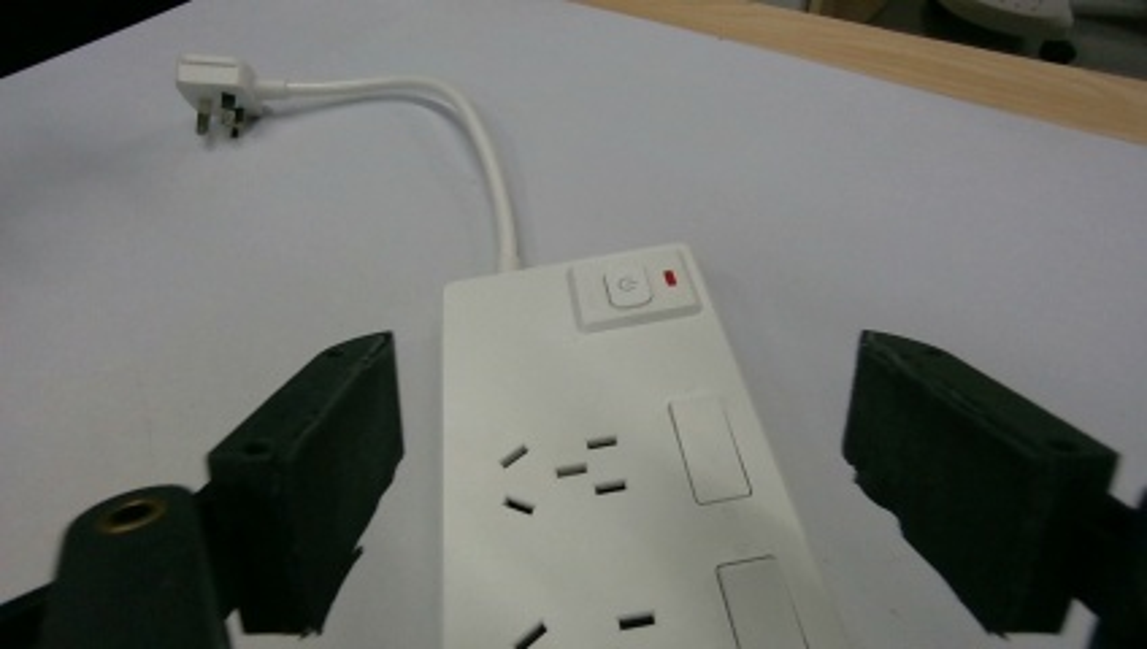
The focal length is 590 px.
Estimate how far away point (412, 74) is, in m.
0.347
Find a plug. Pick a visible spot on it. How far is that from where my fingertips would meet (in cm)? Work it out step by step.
Where the fingertips would meet: at (618, 358), depth ≈ 11.2 cm
Plug: at (212, 77), depth ≈ 30.2 cm
Forward = object depth - fingertip depth = 30.2 - 11.2 = 19.0 cm
Right of the fingertips ≈ -19.5 cm
Down from the fingertips ≈ -13.4 cm
Total distance = sqrt(forward^2 + right^2 + down^2) = sqrt(19.0^2 + (-19.5)^2 + (-13.4)^2) = 30.3 cm
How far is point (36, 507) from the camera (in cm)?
18.7
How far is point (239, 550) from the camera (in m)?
0.064
